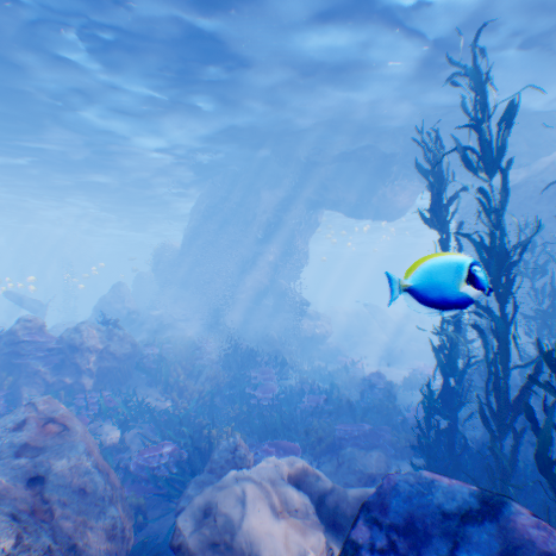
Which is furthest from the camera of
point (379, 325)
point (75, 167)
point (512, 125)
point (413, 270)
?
point (379, 325)

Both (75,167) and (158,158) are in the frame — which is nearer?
(158,158)

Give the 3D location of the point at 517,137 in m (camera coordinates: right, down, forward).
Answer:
(10.80, -6.37, 17.42)

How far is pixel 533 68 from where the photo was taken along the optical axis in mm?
13927

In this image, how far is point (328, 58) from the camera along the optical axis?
529 inches

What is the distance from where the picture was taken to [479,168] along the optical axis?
596 cm

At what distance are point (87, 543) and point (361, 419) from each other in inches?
380

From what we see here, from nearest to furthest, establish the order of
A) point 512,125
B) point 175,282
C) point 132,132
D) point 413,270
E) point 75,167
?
1. point 413,270
2. point 512,125
3. point 132,132
4. point 75,167
5. point 175,282

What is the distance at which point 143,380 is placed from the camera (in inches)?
538

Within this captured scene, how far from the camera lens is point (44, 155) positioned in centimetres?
2307

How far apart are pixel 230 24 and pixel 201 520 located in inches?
511

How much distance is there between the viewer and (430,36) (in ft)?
40.2

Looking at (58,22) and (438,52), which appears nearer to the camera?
(58,22)

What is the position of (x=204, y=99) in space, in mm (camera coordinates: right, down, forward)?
(-3193, -7694, 16261)

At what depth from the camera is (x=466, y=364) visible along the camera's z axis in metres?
7.82

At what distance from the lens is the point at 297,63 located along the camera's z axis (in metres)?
13.7

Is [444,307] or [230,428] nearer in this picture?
[444,307]

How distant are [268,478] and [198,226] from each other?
23609mm

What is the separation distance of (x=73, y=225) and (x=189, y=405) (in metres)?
43.3

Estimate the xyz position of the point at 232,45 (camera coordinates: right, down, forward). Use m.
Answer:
(-1.54, -7.84, 12.76)

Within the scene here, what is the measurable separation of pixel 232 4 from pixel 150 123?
9.12m

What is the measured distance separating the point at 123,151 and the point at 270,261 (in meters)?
11.1

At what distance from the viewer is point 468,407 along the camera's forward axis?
13370 mm
